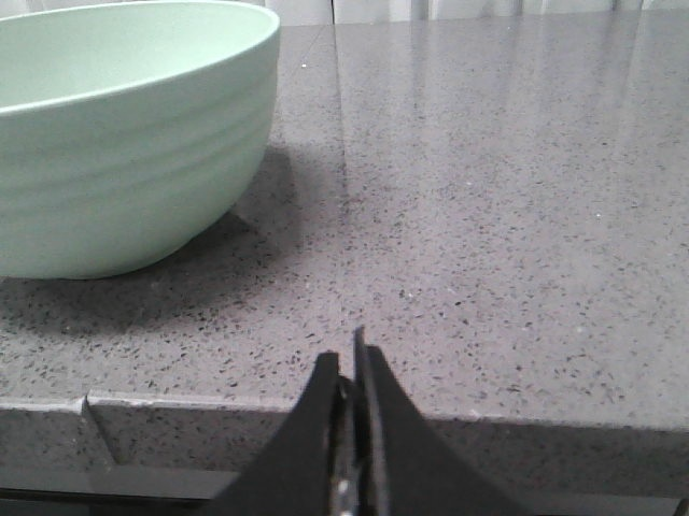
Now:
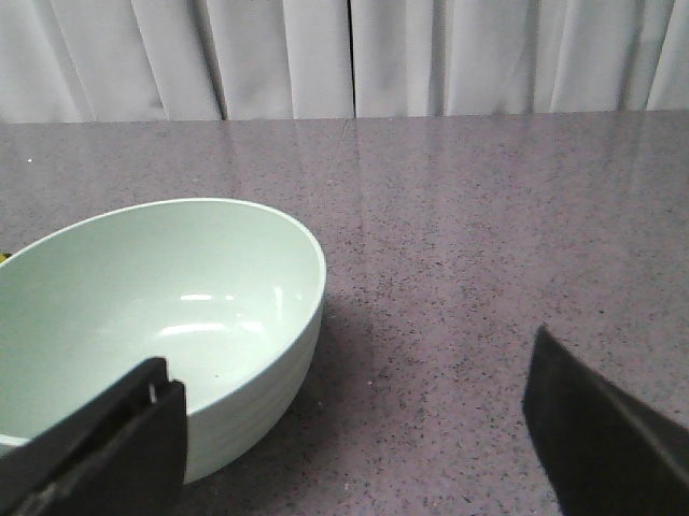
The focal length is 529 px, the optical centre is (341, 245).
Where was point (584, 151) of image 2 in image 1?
[578, 36]
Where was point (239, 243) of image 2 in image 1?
[187, 52]
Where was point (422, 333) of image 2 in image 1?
[401, 167]
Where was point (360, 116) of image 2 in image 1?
[338, 23]
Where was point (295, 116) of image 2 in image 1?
hidden
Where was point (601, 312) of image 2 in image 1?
[604, 144]
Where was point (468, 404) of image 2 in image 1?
[454, 217]
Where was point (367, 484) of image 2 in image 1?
[333, 282]
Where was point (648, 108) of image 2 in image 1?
[645, 7]
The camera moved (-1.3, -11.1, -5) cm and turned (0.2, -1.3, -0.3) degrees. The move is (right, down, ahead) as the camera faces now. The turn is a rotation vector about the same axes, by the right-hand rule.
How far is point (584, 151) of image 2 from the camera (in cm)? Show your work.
In image 1: (578, 36)
Lens distortion: small
Corrected for the turn = (578, 36) rotated by (-0.2, 1.3, 0.3) degrees = (593, 37)
Parallax in y = 37 - 151 = -114 px
Pixels from centre = 37 - 245 = -208 px
Depth = (focal length * move down - pixels from centre * move ahead) / parallax = (529 * (-11.1) - (-208) * (-5)) / (-114) = (-5871.9 - 1040) / (-114) = -6911.9 / (-114) = 60.6 cm
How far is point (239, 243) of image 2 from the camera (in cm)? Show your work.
In image 1: (187, 52)
Lens distortion: small
Corrected for the turn = (187, 52) rotated by (-0.2, 1.3, 0.3) degrees = (201, 55)
Parallax in y = 55 - 243 = -188 px
Pixels from centre = 55 - 245 = -190 px
Depth = (focal length * move down - pixels from centre * move ahead) / parallax = (529 * (-11.1) - (-190) * (-5)) / (-188) = (-5871.9 - 950) / (-188) = -6821.9 / (-188) = 36.3 cm
